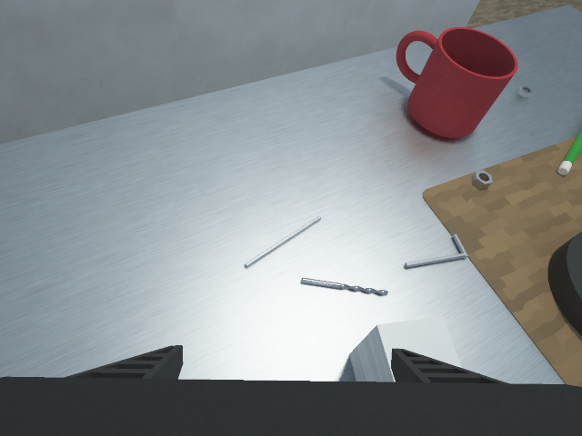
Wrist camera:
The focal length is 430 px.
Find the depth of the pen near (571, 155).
About 0.455 m from the camera.
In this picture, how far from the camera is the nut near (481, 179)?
Close to 0.426 m.
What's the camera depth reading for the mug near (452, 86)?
That's 0.410 m.
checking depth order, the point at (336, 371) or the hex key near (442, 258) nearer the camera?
The point at (336, 371).
